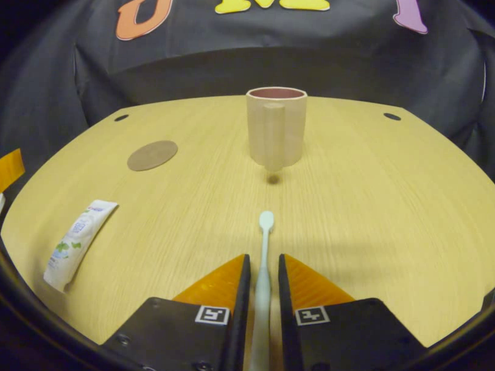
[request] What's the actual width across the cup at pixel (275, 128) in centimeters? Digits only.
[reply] 6.7
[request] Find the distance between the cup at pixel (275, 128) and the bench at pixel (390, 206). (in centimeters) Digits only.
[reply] 16.0
